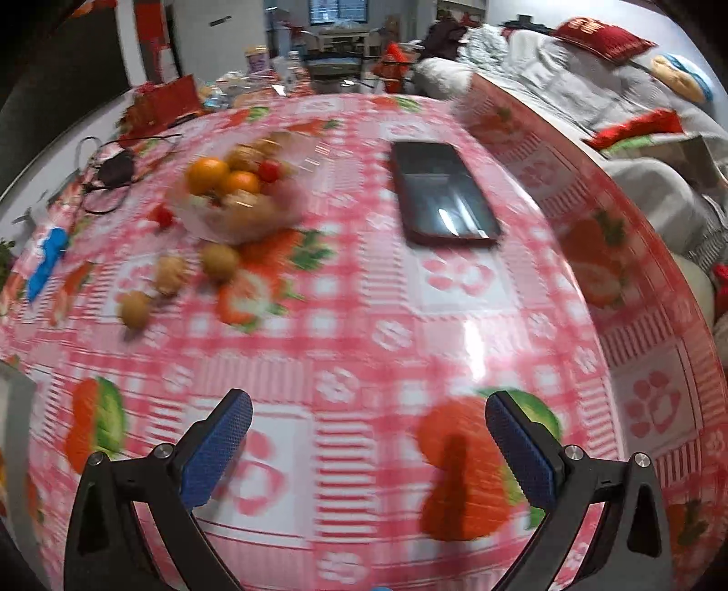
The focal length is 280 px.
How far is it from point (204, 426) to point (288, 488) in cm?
5.5

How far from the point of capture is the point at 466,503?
0.10 m

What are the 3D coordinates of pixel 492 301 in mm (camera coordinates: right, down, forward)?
(79, -6, 164)

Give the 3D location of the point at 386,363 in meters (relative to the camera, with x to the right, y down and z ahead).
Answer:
(0.010, 0.027, 0.143)

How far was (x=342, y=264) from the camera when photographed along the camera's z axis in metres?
0.18

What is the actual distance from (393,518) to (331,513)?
0.093ft

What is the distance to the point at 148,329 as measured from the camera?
151 mm

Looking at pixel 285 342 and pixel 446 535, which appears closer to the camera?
pixel 446 535

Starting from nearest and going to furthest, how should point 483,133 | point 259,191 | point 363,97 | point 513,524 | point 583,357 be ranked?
point 513,524 < point 583,357 < point 259,191 < point 483,133 < point 363,97

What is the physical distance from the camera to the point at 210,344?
0.482ft

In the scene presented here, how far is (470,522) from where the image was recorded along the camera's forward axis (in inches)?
3.85

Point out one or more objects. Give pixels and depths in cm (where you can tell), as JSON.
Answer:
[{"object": "clear bowl", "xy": [236, 199]}, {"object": "dark phone", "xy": [444, 195], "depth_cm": 20.8}]

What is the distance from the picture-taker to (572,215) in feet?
0.63

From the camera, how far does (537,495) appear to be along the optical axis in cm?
5.9

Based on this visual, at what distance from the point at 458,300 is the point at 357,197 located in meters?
0.12

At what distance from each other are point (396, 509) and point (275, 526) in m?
0.06

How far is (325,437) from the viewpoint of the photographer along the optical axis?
12.2cm

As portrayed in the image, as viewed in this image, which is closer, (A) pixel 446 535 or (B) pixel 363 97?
(A) pixel 446 535
